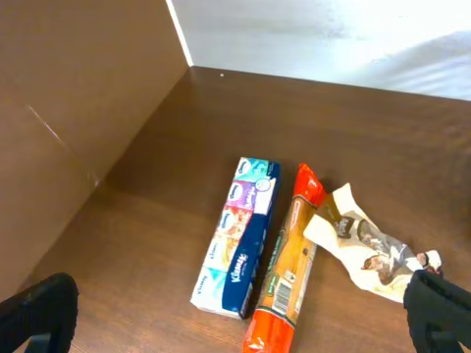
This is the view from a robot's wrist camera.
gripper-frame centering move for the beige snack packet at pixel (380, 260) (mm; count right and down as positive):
(183, 238)
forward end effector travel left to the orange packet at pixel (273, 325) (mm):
212
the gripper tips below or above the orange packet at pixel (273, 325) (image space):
above
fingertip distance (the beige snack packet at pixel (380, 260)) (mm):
416
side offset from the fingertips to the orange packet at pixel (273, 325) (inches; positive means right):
1
